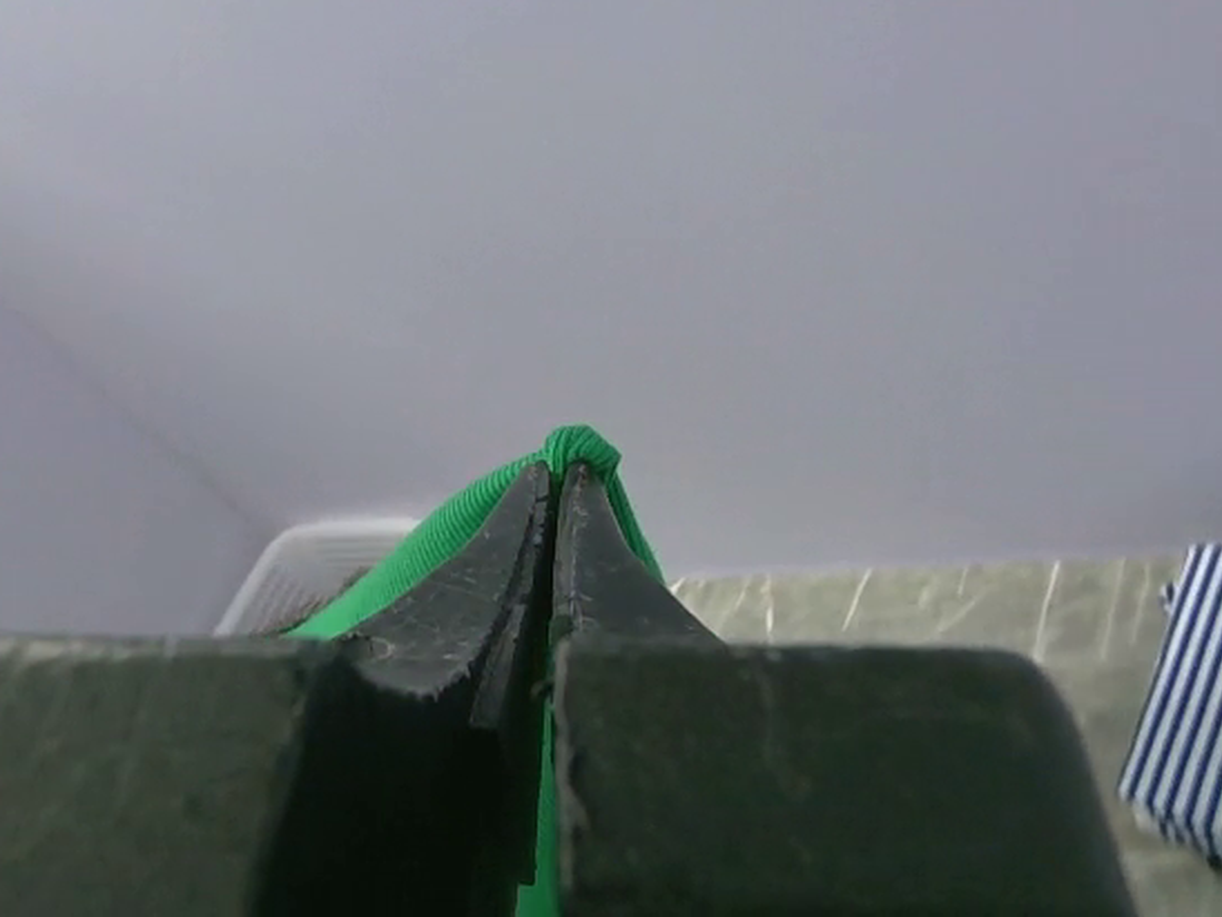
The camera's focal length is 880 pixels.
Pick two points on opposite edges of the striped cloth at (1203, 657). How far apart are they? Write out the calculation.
Physical size ≈ 20.0 cm
Opposite edges: (1203, 545), (1203, 853)
Size in the image = 853 - 545 = 308 px
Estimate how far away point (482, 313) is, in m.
0.667
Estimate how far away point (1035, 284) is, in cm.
53.2
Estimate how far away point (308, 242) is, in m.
0.659
